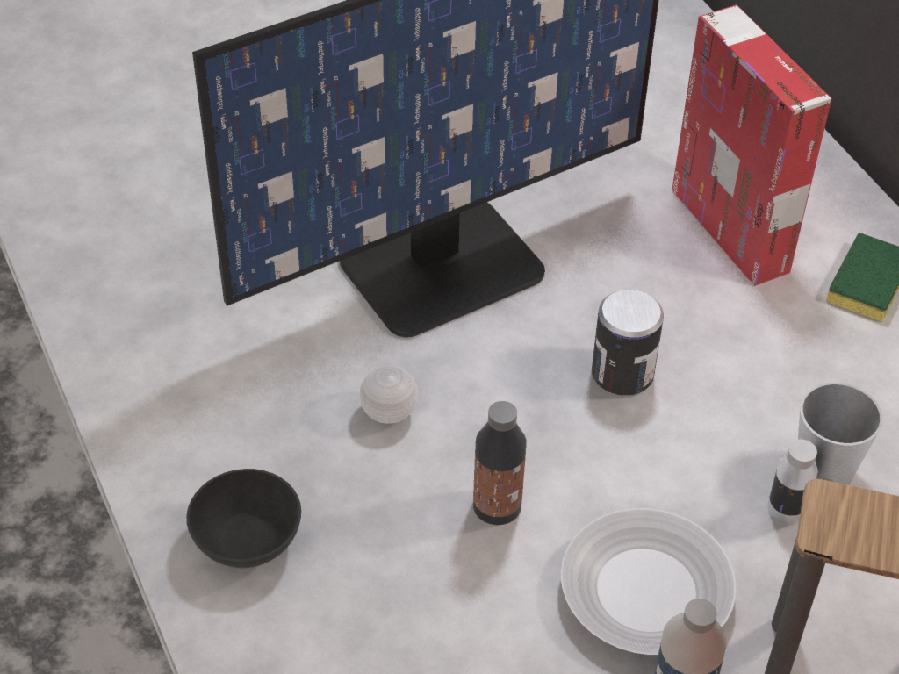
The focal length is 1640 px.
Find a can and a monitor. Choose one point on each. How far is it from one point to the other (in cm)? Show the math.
Can: at (627, 342), depth ≈ 184.2 cm
Monitor: at (410, 140), depth ≈ 186.1 cm
Offset across the image ≈ 33.5 cm
Depth offset = 186.1 - 184.2 = 1.9 cm
Total distance = √(offset across the image² + depth offset²) = √(33.5² + 1.9²) = 33.6 cm
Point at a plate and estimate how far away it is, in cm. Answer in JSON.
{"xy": [643, 576], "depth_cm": 174.0}
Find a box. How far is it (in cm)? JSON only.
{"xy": [748, 143], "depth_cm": 193.9}
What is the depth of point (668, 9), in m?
2.424
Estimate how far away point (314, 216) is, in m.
1.860
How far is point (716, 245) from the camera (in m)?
2.087
